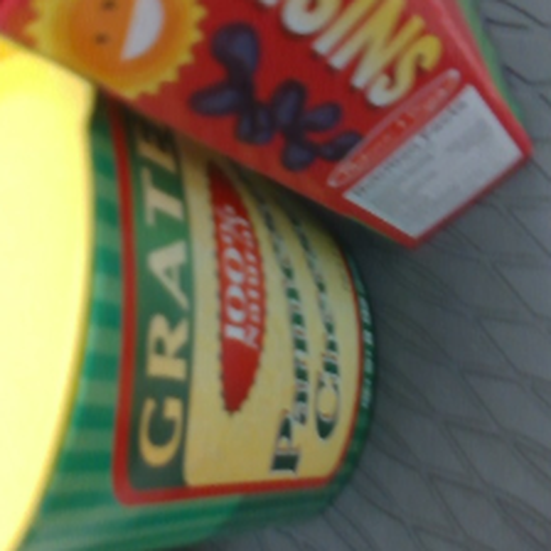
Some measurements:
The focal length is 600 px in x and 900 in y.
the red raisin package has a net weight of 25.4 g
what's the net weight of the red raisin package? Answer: 25.4 g
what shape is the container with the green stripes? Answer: it's a rounded cylinder.
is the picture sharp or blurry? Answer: a bit blurry
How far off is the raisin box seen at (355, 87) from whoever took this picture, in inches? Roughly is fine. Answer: 4
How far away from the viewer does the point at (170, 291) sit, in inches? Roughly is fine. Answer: 4
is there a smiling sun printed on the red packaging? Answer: yes, there is
